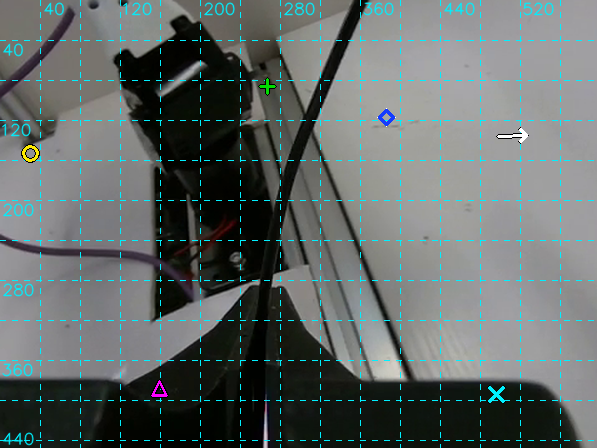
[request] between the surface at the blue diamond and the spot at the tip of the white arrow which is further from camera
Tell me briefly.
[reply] My answer is the surface at the blue diamond.
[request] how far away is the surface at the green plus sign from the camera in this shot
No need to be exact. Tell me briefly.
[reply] I'd say 58cm.
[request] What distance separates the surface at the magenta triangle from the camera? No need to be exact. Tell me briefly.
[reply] Depth: 7cm.
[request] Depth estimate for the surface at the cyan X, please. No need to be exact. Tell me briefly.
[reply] It's roughly 3cm from the lens.
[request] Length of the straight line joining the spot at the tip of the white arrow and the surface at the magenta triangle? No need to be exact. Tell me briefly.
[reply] Straight line: 39cm.
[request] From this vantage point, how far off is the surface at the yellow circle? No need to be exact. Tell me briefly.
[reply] 62cm, roughly.
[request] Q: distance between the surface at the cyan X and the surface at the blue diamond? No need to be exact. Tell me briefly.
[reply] About 45cm, straight-line.
